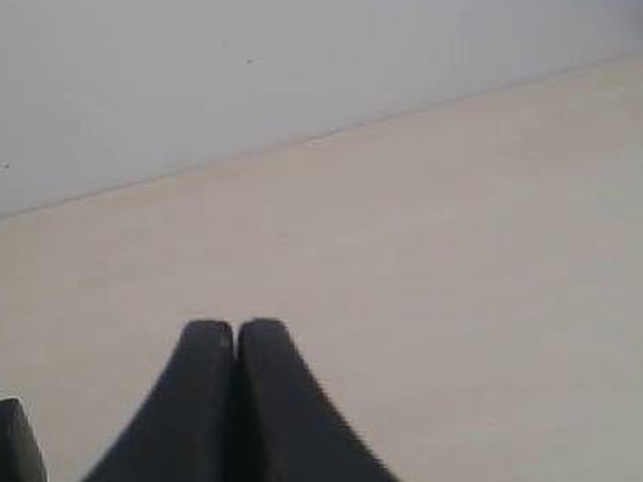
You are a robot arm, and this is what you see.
the point at (514, 155) depth from viewpoint: 634 mm
far object the point at (582, 11) vs the point at (368, 237): the point at (582, 11)
the point at (565, 190) camera depth: 585 mm
the point at (521, 216) depth value: 564 mm
range to the point at (198, 104): 664 mm
